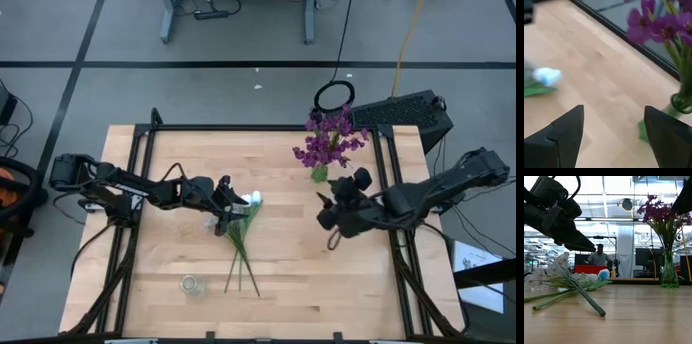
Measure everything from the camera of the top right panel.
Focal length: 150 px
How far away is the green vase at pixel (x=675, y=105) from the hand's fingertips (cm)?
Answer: 15.5 cm.
